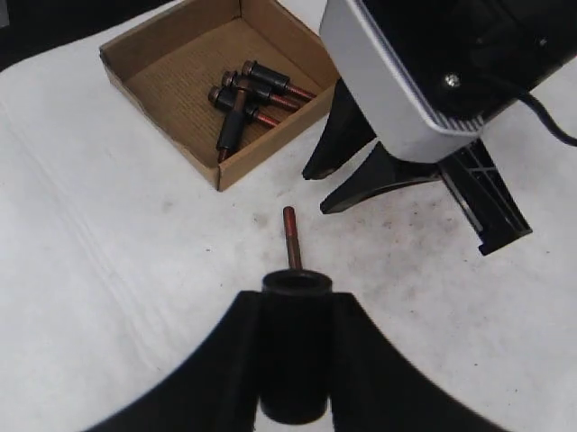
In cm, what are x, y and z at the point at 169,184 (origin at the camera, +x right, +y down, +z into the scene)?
(-9.8, -1.0, 36.2)

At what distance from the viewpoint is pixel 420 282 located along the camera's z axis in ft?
1.15

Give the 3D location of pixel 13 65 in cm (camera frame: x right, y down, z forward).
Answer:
(-24.5, -11.7, 40.0)

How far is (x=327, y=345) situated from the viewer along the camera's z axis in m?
0.11

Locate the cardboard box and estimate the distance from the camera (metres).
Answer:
[172, 85], 0.407 metres

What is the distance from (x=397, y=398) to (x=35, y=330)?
0.30m

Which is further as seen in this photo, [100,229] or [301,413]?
[100,229]

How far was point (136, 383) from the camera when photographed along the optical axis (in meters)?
0.29

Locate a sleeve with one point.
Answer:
(297,346)

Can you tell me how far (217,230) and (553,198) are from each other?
296 millimetres

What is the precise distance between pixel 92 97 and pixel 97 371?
229mm

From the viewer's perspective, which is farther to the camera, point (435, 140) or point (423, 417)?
point (435, 140)

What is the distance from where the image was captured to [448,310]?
34.1 centimetres

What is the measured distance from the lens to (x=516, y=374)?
1.066ft

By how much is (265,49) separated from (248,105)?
3.38 inches

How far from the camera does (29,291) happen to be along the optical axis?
0.31 meters

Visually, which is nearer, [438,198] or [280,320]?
[280,320]

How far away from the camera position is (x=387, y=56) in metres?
0.14

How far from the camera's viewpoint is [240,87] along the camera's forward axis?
37.9 centimetres
